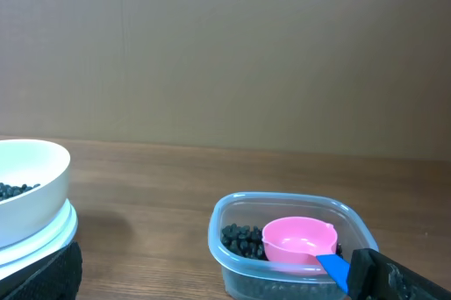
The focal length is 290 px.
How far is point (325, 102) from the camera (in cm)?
59.2
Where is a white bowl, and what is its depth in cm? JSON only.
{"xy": [15, 162], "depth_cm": 37.6}
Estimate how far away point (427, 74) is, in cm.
56.1
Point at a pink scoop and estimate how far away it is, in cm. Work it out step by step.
Position in the image: (299, 238)
Edge pixels: (263, 238), (336, 242)
Apparent size = √((336 - 263)² + (242 - 238)²) = 73 px
Actual size ≈ 7.3 cm
Distance from the camera = focal length × actual size / apparent size = 290 × 7.3 / 73 = 29.0 cm
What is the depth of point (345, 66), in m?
0.561
